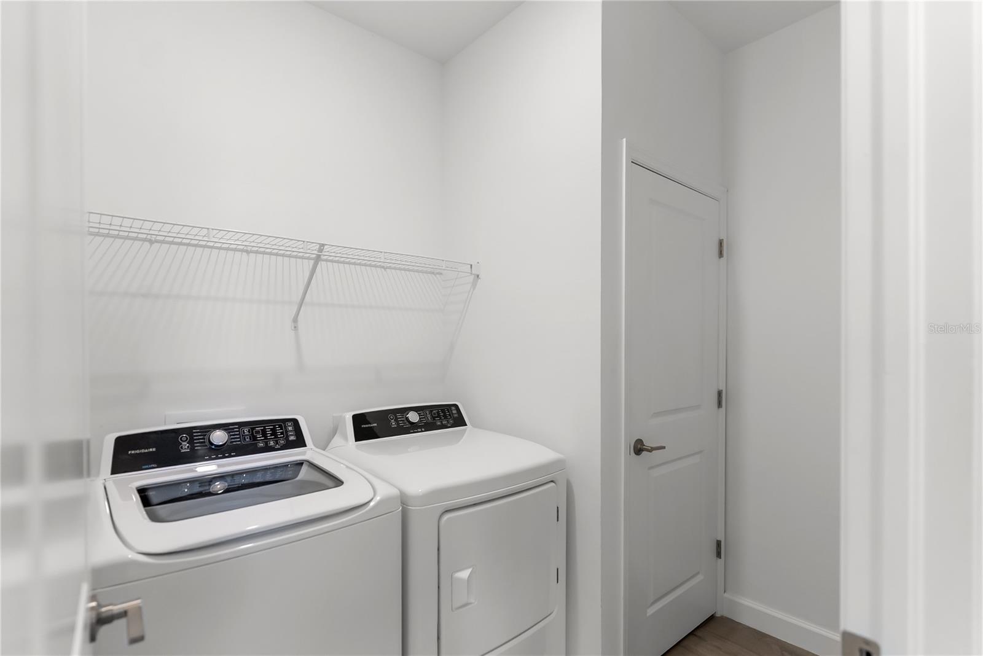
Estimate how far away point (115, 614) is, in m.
0.599
